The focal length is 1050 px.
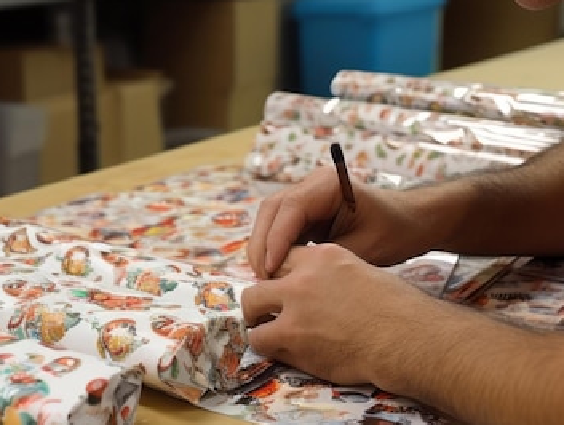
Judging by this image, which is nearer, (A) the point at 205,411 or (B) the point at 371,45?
(A) the point at 205,411

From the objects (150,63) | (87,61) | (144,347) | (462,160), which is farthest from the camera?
(150,63)

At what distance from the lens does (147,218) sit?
1.29 m

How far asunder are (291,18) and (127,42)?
1.74 feet

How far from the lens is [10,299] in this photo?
0.88 meters

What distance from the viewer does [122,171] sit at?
1.52m

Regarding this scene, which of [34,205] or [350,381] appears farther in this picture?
[34,205]

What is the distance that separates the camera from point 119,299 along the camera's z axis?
871mm

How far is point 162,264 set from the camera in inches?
38.1

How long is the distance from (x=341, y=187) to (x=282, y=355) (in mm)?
256

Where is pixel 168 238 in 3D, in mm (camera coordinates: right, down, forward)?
(-131, 30, 1211)

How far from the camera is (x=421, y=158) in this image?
1411 mm

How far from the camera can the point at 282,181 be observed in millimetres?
1440

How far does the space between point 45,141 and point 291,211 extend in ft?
5.26

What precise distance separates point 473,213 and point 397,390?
14.8 inches

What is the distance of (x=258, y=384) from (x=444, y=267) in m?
0.34

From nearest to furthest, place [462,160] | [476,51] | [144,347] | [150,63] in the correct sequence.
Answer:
1. [144,347]
2. [462,160]
3. [150,63]
4. [476,51]

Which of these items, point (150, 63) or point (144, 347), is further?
point (150, 63)

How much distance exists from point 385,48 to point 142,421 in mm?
2643

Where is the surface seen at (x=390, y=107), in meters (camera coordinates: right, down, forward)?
(0.16, -0.15, 1.53)

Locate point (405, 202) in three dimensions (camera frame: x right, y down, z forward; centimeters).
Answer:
(13, -1, 114)

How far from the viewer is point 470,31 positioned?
14.5ft

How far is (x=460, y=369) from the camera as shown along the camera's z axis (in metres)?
0.77
